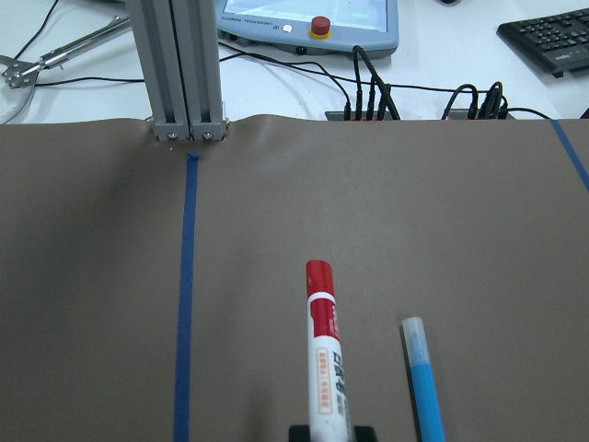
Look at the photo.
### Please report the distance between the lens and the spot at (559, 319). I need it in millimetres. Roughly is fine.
approx. 349 mm

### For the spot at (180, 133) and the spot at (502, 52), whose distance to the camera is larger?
the spot at (502, 52)

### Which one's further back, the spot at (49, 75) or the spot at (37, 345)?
the spot at (49, 75)

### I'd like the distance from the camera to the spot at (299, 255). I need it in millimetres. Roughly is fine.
approx. 361 mm

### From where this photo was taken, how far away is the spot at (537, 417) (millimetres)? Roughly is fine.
approx. 304 mm

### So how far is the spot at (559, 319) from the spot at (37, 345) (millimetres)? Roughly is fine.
approx. 405 mm

